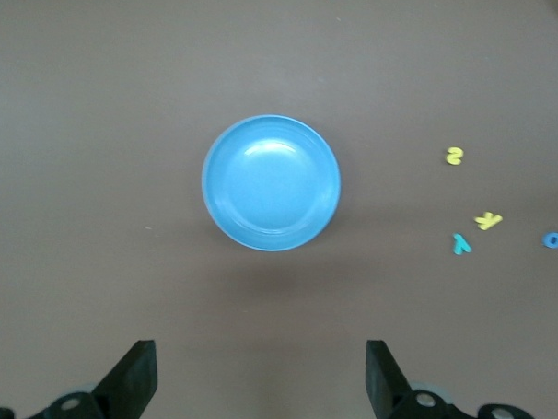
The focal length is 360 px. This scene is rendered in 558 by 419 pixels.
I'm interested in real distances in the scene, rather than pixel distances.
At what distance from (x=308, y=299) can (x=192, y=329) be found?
0.199m

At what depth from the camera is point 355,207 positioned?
1.788ft

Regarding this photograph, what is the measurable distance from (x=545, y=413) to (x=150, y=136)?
2.605 ft

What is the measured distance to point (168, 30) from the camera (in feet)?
1.675

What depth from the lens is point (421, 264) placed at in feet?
1.828

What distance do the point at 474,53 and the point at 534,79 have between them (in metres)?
0.095

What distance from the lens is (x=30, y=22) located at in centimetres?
51.5

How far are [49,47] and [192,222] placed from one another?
326 millimetres

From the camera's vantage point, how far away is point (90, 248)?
22.53 inches

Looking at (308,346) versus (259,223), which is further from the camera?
(308,346)

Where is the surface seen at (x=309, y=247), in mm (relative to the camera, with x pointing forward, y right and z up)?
(558, 48, -59)

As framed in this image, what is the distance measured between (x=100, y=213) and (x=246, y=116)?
0.899 feet

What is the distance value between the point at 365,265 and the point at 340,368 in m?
0.185

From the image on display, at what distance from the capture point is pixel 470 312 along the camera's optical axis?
1.863 feet

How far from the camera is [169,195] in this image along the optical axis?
0.552 metres

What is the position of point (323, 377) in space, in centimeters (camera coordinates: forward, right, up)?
(59.7, 7.6, -28.4)

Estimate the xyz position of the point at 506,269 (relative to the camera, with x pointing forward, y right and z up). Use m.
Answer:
(0.554, 0.361, -0.095)

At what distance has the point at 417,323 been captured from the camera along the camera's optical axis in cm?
57.4

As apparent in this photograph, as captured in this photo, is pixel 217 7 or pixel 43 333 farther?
pixel 43 333

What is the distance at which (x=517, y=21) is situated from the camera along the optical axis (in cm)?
49.1

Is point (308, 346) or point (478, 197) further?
point (308, 346)
